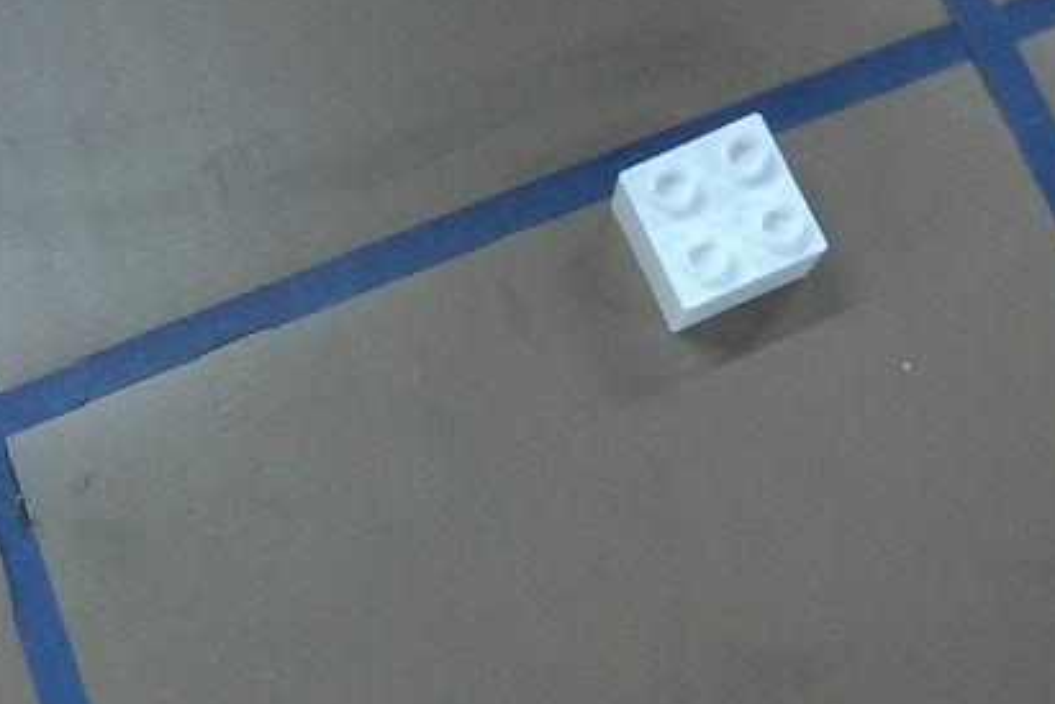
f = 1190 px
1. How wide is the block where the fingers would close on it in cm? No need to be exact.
3
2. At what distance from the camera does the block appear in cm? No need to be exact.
24
